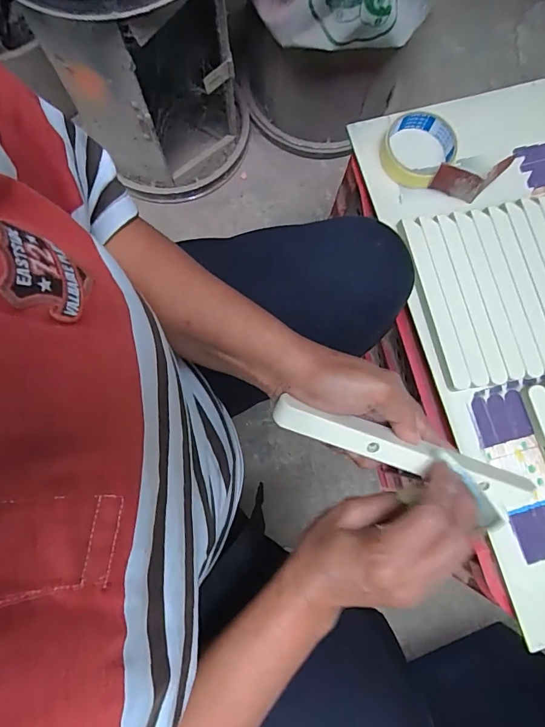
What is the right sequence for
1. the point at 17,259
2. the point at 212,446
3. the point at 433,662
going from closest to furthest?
the point at 17,259
the point at 212,446
the point at 433,662

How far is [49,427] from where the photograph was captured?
0.146 metres

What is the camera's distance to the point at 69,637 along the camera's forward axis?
0.149 meters

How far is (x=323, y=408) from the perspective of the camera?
0.871ft

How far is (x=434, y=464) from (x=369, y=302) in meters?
0.151

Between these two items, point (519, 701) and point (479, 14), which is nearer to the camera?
point (519, 701)

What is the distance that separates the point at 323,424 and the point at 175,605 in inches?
4.98

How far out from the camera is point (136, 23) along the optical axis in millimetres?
474

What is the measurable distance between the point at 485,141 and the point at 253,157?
17.81 inches

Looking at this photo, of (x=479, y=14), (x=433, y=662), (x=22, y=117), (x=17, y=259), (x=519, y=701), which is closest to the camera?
(x=17, y=259)

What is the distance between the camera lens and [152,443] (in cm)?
18.8

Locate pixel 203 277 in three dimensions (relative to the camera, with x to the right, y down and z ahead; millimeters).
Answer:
(-46, -57, 284)

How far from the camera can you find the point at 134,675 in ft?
0.552

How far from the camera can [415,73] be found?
2.698 ft

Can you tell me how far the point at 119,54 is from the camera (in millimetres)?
512

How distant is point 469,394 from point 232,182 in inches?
23.28

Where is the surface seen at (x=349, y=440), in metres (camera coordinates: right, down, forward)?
(0.049, 0.049, 0.271)

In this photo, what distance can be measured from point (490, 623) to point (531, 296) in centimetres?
53.9

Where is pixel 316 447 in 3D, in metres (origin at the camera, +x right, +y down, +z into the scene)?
(0.077, 0.146, 0.739)

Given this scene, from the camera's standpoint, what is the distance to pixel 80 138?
273 millimetres

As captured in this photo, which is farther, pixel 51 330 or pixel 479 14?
pixel 479 14

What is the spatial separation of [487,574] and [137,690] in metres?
0.395

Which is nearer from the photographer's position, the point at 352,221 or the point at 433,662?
the point at 352,221
